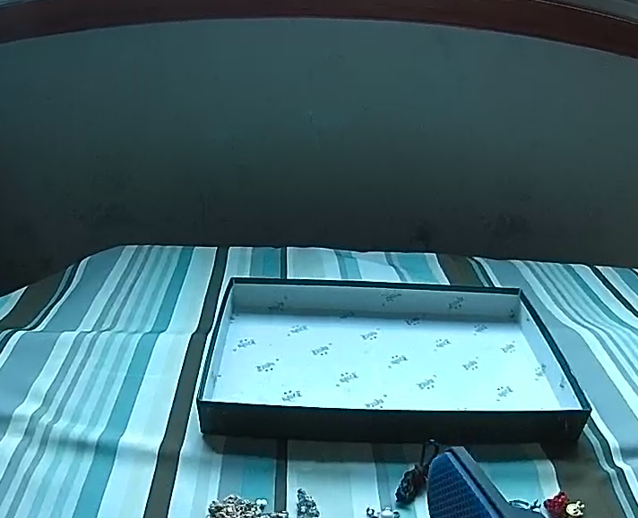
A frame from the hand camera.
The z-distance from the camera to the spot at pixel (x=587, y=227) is 41.7 in.
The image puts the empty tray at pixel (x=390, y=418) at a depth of 16.1 in.
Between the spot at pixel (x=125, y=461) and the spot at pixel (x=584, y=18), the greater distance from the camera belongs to the spot at pixel (x=584, y=18).
